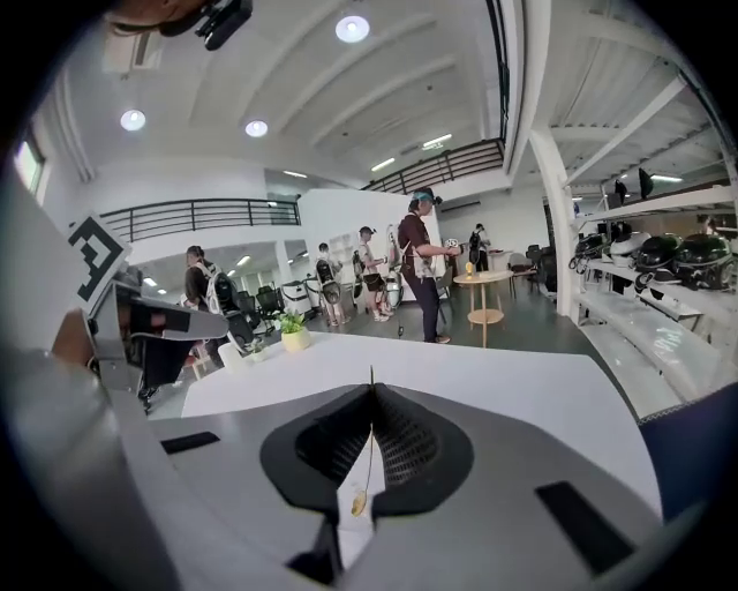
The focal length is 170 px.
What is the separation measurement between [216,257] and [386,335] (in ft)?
21.507

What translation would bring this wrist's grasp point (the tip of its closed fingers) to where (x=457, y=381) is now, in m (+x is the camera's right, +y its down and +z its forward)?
(0.228, 0.169, 0.296)

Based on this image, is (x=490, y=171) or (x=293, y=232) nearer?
(x=490, y=171)

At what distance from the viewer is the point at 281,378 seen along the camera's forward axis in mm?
579

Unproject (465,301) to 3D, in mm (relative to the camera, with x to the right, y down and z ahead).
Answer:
(2069, 127, 3627)

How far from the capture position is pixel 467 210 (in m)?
5.507

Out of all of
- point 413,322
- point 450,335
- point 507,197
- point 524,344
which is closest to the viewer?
point 524,344

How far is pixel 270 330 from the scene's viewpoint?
4768 mm

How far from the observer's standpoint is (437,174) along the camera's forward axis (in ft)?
16.141

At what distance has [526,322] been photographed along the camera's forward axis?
2.104m

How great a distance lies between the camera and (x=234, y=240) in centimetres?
425.3

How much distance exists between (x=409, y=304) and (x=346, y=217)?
308.7cm

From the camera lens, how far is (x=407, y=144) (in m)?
6.931

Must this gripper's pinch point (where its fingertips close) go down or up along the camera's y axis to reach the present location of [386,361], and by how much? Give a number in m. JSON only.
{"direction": "down", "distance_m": 0.173}

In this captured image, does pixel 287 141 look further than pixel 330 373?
Yes

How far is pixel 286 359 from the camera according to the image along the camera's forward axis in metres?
0.725

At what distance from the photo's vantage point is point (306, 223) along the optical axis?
229.99 inches

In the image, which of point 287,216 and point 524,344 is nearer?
point 524,344

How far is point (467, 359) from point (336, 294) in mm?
3424

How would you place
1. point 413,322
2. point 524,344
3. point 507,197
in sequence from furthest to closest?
point 507,197, point 413,322, point 524,344

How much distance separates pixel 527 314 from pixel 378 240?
373.8 cm

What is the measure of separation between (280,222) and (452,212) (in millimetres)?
6344

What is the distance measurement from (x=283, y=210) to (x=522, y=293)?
7936mm

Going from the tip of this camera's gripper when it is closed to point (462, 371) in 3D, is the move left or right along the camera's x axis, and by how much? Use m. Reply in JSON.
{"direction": "right", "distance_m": 0.262}

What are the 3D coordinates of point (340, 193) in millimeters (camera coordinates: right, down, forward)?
(-955, -3096, 4771)

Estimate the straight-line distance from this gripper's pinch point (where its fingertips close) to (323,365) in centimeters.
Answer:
59.6

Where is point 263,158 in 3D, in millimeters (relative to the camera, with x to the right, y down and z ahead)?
(-4060, -5124, 4874)
